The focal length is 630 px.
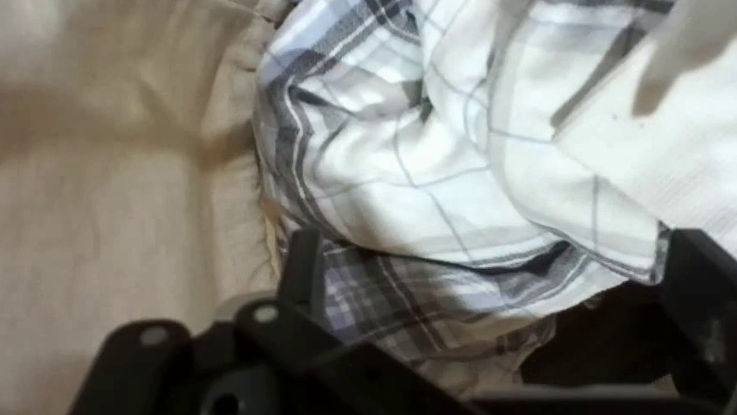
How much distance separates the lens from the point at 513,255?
10.96 inches

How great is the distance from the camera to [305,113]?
0.936ft

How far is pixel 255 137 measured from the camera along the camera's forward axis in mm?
305

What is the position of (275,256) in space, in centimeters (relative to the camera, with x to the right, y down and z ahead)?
(-4.5, 2.4, 30.7)

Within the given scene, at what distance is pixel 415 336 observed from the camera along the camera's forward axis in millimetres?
304

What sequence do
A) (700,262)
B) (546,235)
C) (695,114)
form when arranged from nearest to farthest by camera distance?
(700,262), (695,114), (546,235)

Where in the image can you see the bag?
(40,223)

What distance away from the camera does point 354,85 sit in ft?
0.913

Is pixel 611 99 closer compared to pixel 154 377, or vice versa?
pixel 154 377

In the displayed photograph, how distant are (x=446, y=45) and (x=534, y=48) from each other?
3.9cm

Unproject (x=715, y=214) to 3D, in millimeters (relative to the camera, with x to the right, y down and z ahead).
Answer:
(112, 2, 203)

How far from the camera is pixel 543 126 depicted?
0.745 feet

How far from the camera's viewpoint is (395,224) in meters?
0.285

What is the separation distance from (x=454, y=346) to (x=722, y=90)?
0.167m

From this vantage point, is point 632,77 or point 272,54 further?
point 272,54

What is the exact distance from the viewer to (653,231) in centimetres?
23.4

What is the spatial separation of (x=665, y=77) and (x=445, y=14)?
0.281ft
